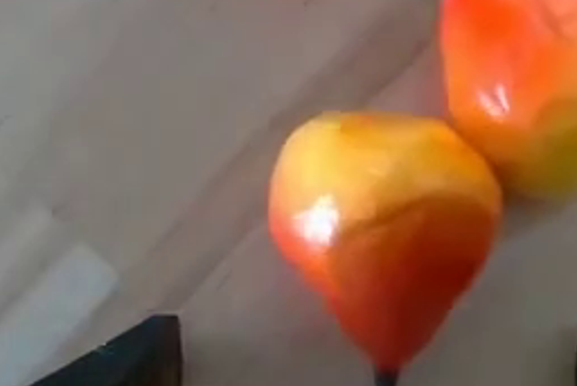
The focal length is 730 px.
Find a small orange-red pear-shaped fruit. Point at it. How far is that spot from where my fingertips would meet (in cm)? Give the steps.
Where the fingertips would meet: pixel (376, 361), depth ≈ 11.0 cm
Small orange-red pear-shaped fruit: pixel (386, 195), depth ≈ 8.8 cm
Ahead = object depth - fingertip depth = 8.8 - 11.0 = -2.2 cm
Right of the fingertips ≈ -0.1 cm
Down from the fingertips ≈ -2.4 cm
Total distance = sqrt(ahead^2 + right^2 + down^2) = sqrt((-2.2)^2 + (-0.1)^2 + (-2.4)^2) = 3.3 cm
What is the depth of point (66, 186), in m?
0.115
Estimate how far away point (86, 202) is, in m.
0.114
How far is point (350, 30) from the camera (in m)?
0.120
